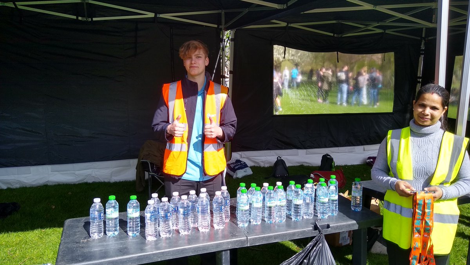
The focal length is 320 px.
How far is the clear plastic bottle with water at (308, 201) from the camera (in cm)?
221.1
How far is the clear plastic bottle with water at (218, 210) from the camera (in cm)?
203.5
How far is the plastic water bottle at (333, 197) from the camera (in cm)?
227.1
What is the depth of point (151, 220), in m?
1.882
